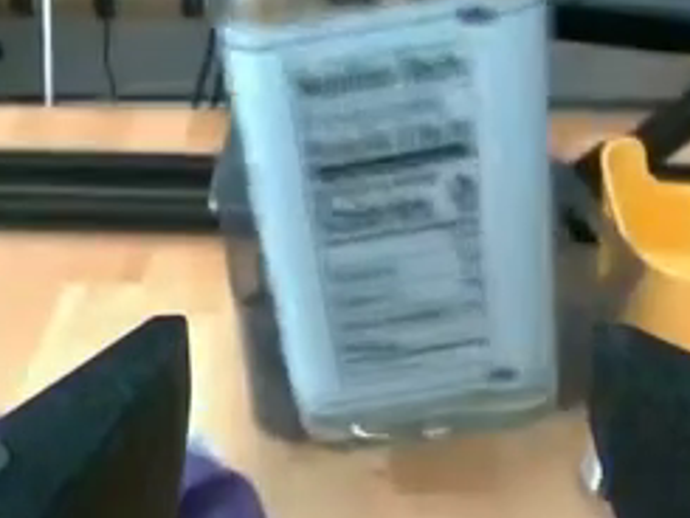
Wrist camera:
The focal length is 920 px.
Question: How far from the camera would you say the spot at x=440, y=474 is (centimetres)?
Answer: 44.1 cm

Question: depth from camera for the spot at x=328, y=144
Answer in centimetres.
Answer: 11.9 cm

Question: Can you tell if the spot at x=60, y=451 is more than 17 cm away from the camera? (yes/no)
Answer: no

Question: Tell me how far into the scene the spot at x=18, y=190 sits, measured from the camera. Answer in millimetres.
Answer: 600 mm

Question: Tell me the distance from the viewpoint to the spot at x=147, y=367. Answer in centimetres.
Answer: 9.0 cm

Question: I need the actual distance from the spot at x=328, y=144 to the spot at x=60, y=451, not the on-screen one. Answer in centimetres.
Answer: 6.0 cm

